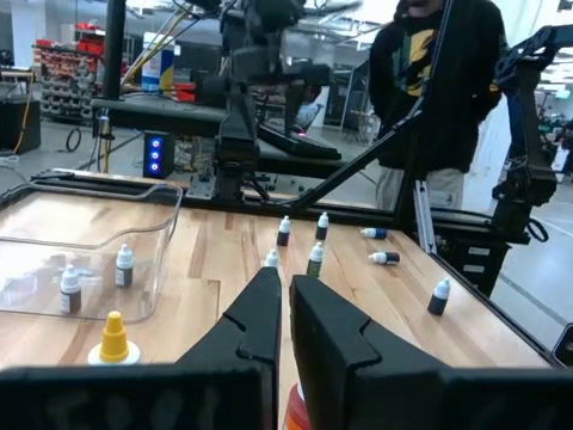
Query: More than 0.1 m between the camera and pixel (230, 329)?
A: No
B: Yes
Result: A
Query: If I drew a straight line from pixel (374, 382) to pixel (492, 362), how long would it be?
A: 1.129 m
B: 0.438 m
C: 0.703 m
Result: B
Query: If I'm looking through this camera, how far away is pixel (307, 314)?
A: 0.180 m
B: 0.082 m
Result: B
Query: What is the depth value of pixel (339, 412)?
A: 0.031 m
B: 0.064 m
Result: B
Query: Quick check: how far is pixel (230, 329) from pixel (307, 314)?
Result: 0.020 m
Query: Which one's nearer, pixel (374, 382) or pixel (367, 324)?
A: pixel (374, 382)
B: pixel (367, 324)
Result: A
Query: Give the depth of pixel (492, 362) relative to the camera.
A: 0.130 m
B: 0.234 m
C: 0.418 m
Result: C
